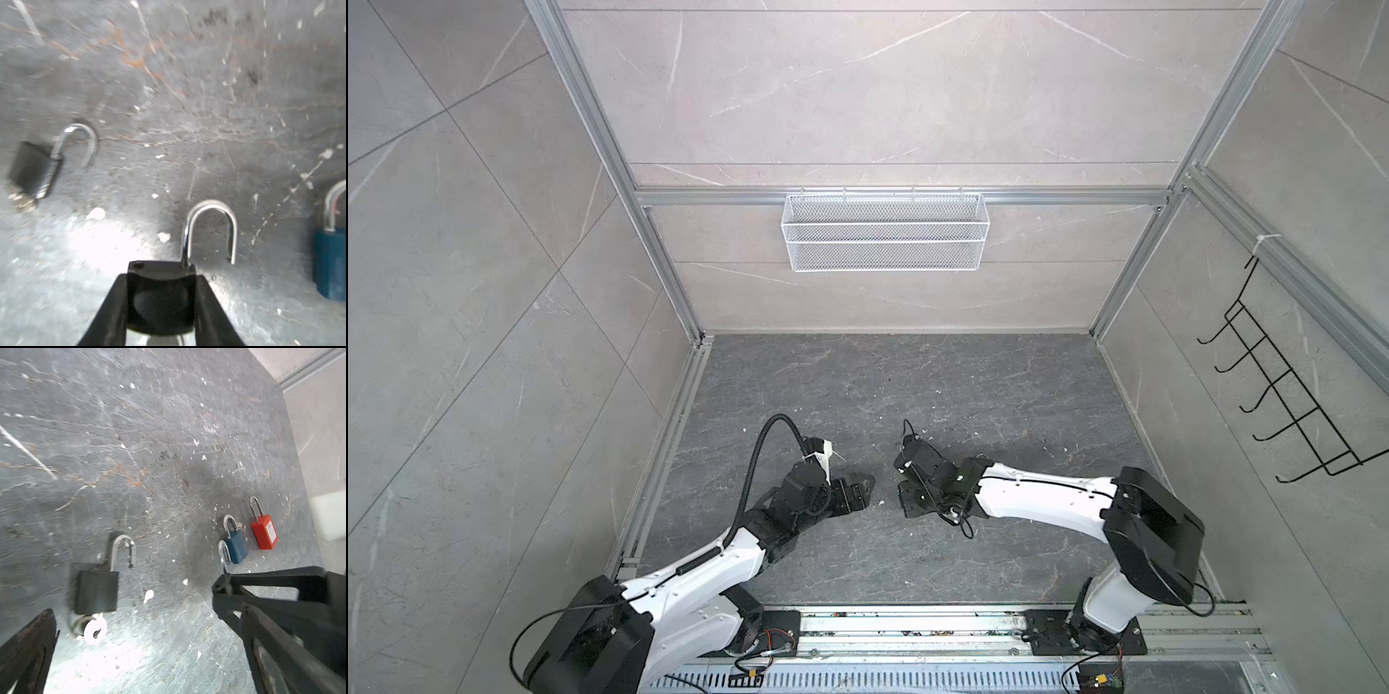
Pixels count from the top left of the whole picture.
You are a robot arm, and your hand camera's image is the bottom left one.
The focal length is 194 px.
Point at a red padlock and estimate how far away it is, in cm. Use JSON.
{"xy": [262, 537], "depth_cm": 32.8}
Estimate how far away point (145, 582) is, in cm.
18.5
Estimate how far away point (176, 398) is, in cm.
27.3
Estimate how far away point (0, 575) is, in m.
0.122
